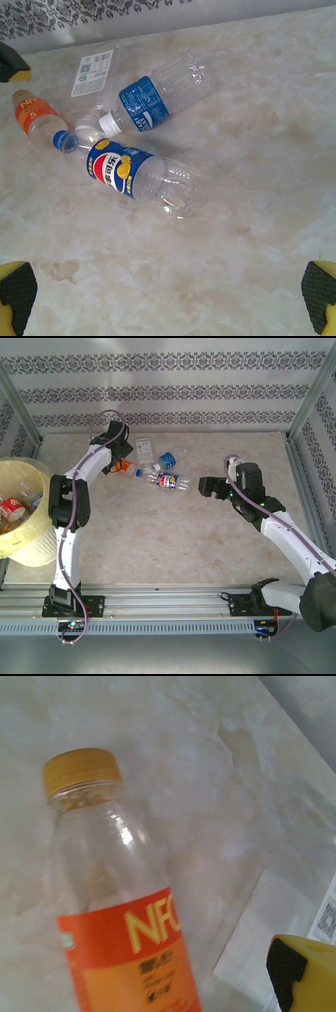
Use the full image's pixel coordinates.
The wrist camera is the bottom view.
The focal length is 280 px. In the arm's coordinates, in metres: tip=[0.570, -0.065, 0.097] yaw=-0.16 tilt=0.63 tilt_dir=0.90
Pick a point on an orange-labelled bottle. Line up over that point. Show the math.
Orange-labelled bottle: pixel (120, 907)
Spot straight below the gripper: (116, 935)
Error right in the image ≈ 0.001 m
Error up in the image ≈ 0.010 m
Image right, in the arm's axes = (cos(yaw), sin(yaw)) = (cos(-0.16), sin(-0.16)) = (0.987, -0.159)
Image up, in the arm's axes = (-sin(yaw), cos(yaw)) = (0.159, 0.987)
Move = error right × image right + error up × image up = 0.001 × (0.987, -0.159) + 0.010 × (0.159, 0.987) = (0.003, 0.010) m
Target = tip + move = (0.570, -0.065) + (0.003, 0.010) = (0.573, -0.055) m
Length of the move = √(0.003² + 0.010²) = 0.010 m
Lined up before moving (within 0.02 m)? 0.010 < 0.02, so yes
